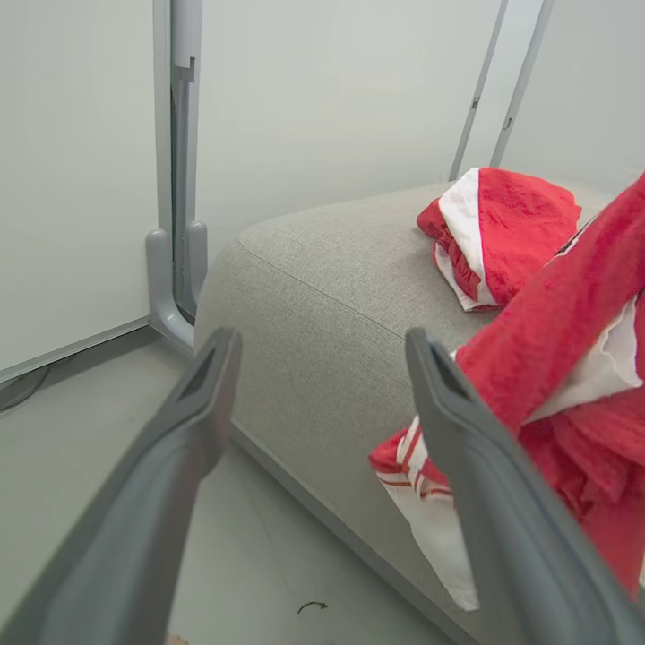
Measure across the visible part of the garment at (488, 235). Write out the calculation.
Actual size ≈ 12.7 cm
Endpoints: (443, 276), (548, 183)
Size in pixels = √((548 - 443)² + (276 - 183)²) = 140 px
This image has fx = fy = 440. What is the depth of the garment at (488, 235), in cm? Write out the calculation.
Depth = focal length · actual size / size in pixels = 440 · 12.7 / 140 = 39.9 cm
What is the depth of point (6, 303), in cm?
58.5
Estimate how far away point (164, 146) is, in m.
0.67
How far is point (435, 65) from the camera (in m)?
1.15
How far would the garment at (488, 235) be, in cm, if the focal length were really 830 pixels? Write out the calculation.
Depth = focal length · actual size / size in pixels = 830 · 12.7 / 140 = 75.3 cm
